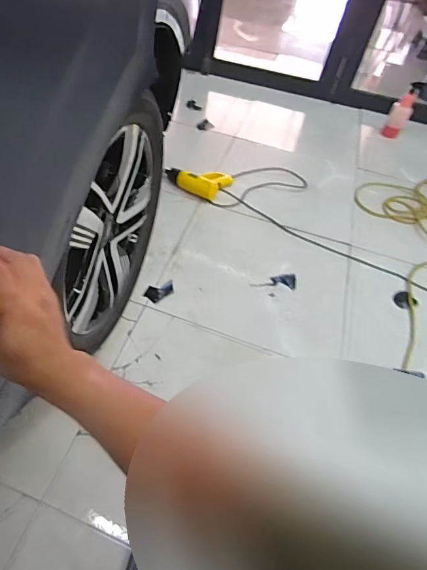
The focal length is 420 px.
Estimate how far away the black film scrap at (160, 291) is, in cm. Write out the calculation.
Edges: (143, 296), (173, 288)
Actual size ≈ 10.3 cm
Apparent size = sqrt((173 - 143)^2 + (296 - 288)^2) = 31 px
Depth = focal length * actual size / apparent size = 420 * 10.3 / 31 = 139.5 cm
